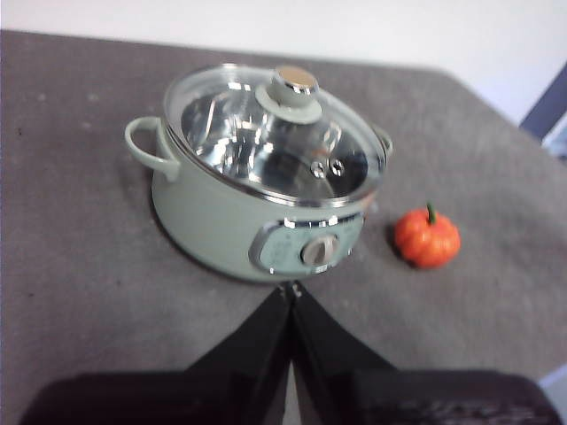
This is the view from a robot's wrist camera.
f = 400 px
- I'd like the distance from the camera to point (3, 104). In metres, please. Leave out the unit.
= 0.535
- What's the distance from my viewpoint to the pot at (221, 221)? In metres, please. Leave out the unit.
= 0.370
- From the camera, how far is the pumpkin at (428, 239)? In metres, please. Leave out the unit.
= 0.507
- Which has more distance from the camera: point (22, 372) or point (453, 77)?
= point (453, 77)
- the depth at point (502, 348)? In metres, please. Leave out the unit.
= 0.486
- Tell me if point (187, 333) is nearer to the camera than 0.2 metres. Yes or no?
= No.
